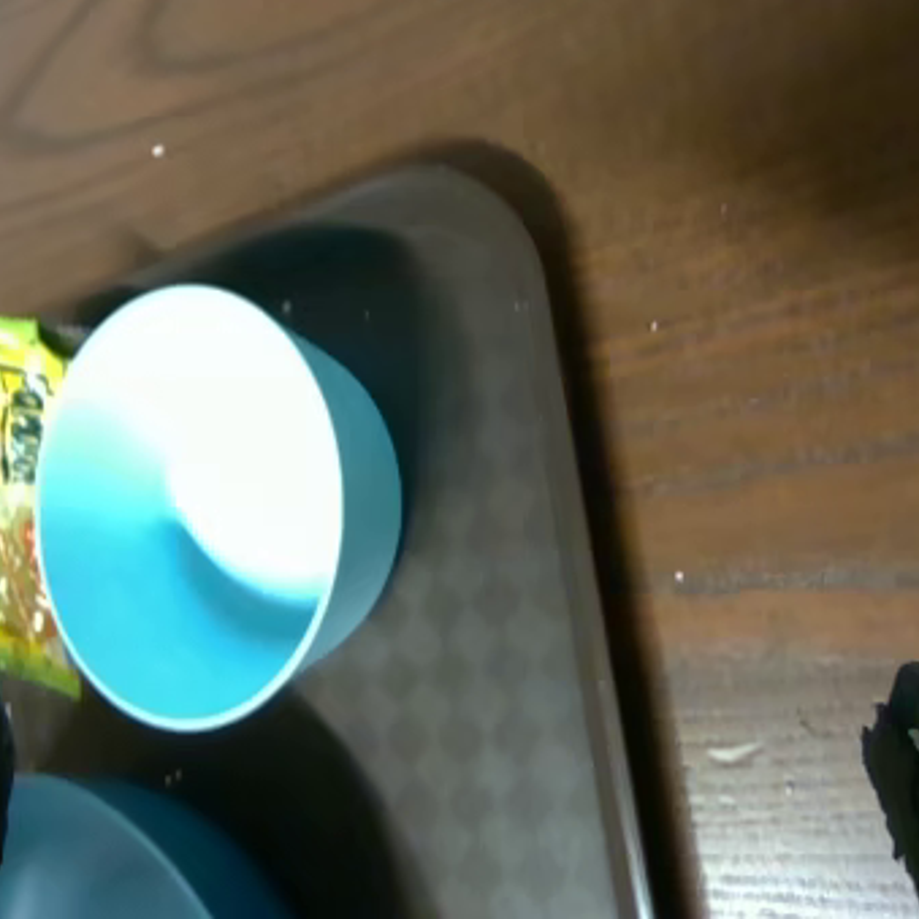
left/right + up/down from the gripper's centerline to the black tray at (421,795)
left: 3 millimeters / down: 127 millimeters
How far away is the light-blue bowl at (215,456) from the hand's fingertips?
212 millimeters
what depth is the black tray at
248 millimeters
